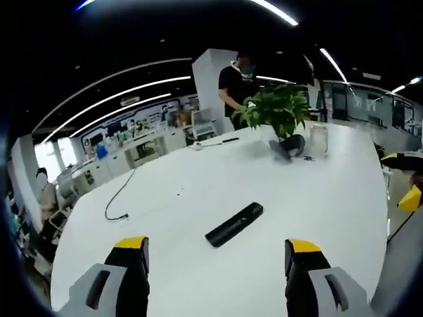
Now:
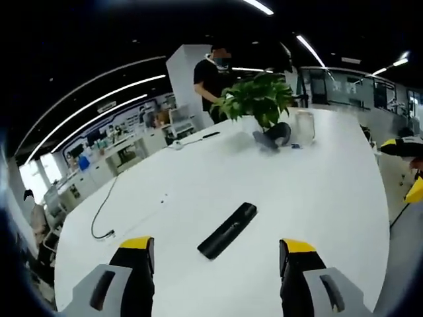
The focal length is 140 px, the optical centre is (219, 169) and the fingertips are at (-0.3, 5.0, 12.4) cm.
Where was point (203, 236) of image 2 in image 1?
[212, 227]
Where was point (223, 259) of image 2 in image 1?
[228, 248]
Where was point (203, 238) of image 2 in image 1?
[211, 228]
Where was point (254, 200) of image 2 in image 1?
[261, 201]
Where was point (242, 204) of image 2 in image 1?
[251, 203]
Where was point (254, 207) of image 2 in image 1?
[261, 207]
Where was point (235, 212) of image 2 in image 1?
[244, 209]
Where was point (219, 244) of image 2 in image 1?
[225, 234]
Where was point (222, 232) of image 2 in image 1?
[230, 225]
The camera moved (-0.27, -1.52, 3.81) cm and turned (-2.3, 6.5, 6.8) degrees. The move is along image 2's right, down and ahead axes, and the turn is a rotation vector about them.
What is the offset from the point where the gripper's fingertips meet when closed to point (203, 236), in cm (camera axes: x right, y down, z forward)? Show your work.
Same point in image 1: (212, 227)
Lens distortion: too large to triangulate
Estimated depth ≈ 26.9 cm
Right of the camera ≈ -3.2 cm
Down from the camera ≈ 14.1 cm
Offset = (right, down, depth) - fingertips = (-3.2, 14.1, 26.9) - (-0.3, 5.0, 12.4) = (-2.9, 9.1, 14.5) cm
Between the fingers? no
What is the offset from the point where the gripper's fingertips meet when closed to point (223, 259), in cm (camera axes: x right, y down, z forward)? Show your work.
Same point in image 1: (228, 248)
Lens distortion: too large to triangulate
Estimated depth ≈ 21.4 cm
Right of the camera ≈ 0.7 cm
Down from the camera ≈ 16.2 cm
Offset = (right, down, depth) - fingertips = (0.7, 16.2, 21.4) - (-0.3, 5.0, 12.4) = (1.0, 11.2, 9.0) cm
Between the fingers? no
